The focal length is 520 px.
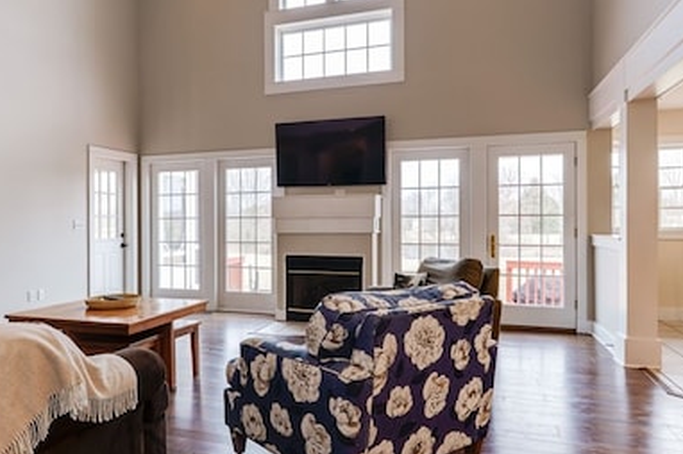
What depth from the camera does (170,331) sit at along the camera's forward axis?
364cm

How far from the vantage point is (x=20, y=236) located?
5.17 meters

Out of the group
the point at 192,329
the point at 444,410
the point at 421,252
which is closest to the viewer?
the point at 444,410

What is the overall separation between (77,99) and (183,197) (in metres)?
1.84

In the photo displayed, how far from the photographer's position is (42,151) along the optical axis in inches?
214

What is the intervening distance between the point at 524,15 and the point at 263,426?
208 inches

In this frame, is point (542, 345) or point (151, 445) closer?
point (151, 445)

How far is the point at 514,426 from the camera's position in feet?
10.7

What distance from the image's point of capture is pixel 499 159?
6.02 meters

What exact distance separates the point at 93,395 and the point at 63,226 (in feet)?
15.3

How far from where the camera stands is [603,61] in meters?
5.31

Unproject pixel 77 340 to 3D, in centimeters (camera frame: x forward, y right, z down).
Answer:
(342, -182, 78)

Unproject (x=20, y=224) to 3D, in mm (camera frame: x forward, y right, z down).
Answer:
(5173, -3384, -28)

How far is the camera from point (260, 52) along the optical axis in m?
6.58

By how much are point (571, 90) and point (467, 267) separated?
9.80 ft

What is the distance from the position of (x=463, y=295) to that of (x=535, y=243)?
12.3ft

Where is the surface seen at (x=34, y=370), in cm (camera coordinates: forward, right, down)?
(158, -98, 46)

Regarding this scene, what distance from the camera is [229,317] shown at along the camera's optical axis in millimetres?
6474

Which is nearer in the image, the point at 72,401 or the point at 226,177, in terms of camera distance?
the point at 72,401

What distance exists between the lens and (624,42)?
4.65 metres

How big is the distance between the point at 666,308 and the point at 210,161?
597 cm

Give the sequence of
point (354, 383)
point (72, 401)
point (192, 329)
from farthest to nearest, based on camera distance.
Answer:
point (192, 329), point (354, 383), point (72, 401)

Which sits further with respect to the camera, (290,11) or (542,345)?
(290,11)
